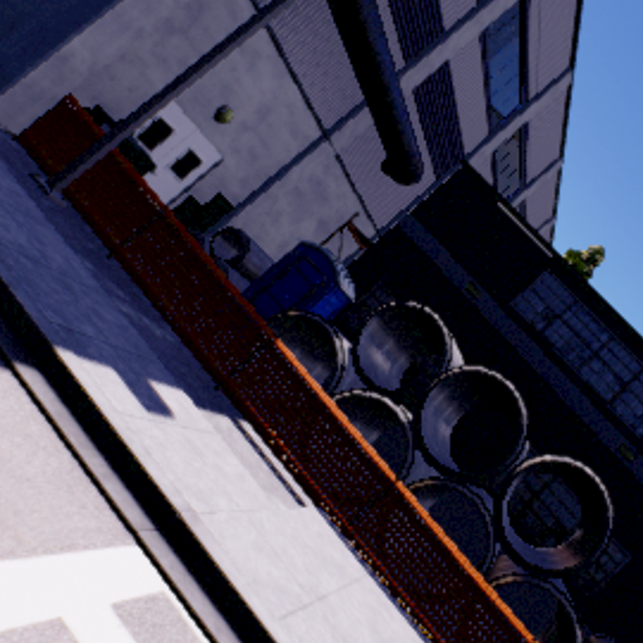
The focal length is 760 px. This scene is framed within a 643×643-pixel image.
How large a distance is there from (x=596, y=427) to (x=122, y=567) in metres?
15.8

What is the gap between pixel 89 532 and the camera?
6.19 m

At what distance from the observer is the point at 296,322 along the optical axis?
15.8 metres

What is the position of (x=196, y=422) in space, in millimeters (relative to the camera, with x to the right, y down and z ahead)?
(-1426, 1230, 9725)

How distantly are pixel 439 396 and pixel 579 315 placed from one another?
25.5 feet

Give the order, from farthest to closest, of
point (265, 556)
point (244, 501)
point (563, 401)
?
point (563, 401)
point (244, 501)
point (265, 556)

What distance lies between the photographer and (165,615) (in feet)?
20.0

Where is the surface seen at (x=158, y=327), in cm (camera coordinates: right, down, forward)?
(-245, 9, 1275)

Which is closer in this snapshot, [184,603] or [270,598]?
[184,603]

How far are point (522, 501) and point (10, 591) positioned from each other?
1651cm

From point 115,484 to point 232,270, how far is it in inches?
488

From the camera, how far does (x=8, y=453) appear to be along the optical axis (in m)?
6.15

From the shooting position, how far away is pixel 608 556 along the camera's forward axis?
1859 cm

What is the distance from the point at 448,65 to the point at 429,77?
0.77 meters

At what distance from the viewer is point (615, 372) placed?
19545 millimetres

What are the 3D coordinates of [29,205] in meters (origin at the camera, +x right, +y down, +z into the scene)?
(-3.81, -1.57, 11.25)

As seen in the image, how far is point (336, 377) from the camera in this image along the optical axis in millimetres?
14885

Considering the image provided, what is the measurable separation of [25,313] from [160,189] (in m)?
11.7

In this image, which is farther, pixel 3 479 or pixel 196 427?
pixel 196 427

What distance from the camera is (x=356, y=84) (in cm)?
2050

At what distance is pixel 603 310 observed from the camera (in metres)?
19.8

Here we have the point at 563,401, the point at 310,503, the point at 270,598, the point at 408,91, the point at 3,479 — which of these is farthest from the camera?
the point at 408,91
